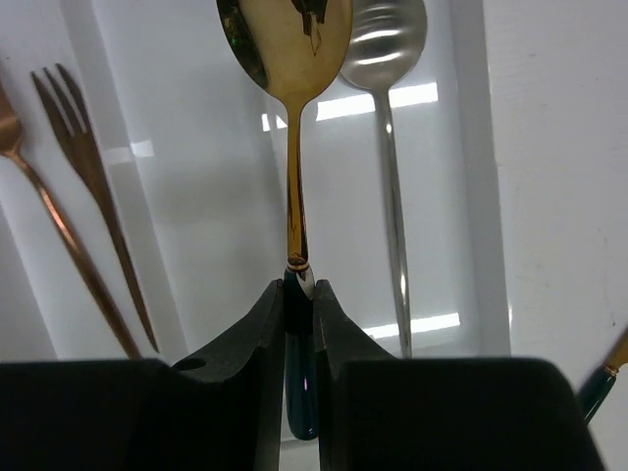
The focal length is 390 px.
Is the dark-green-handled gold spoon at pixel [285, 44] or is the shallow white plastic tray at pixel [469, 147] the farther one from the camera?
The shallow white plastic tray.
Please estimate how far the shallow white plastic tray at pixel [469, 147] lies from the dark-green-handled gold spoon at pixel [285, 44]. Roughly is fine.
13 centimetres.
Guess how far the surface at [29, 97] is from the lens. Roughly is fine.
20 centimetres.
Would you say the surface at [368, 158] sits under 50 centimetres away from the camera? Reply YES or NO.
YES.
